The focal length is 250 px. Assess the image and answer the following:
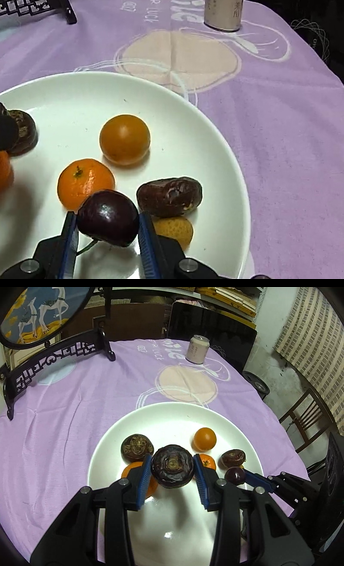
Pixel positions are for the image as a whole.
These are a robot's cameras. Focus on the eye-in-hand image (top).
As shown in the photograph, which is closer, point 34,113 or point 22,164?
point 22,164

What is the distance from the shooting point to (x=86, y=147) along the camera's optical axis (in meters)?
0.195

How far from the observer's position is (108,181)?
0.150 meters

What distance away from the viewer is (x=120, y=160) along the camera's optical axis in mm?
171

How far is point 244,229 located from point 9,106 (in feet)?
0.728

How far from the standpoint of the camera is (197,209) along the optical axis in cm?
16.0

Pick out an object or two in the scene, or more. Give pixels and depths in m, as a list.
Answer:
- smooth dark plum [108, 218]: 0.106 m

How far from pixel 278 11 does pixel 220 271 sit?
258.2cm

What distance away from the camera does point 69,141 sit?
0.198 m

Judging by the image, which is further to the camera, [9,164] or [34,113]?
[34,113]

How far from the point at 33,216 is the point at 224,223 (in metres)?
0.129

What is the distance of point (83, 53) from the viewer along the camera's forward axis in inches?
12.42

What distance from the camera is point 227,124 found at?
228 millimetres

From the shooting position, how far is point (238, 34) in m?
0.373

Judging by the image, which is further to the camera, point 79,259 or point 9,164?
point 9,164

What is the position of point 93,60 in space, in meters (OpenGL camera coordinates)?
(-0.099, 0.105, -0.302)

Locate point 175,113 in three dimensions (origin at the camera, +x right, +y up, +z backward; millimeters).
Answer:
(3, 21, -198)

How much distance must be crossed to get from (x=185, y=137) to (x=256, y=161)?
0.215 feet
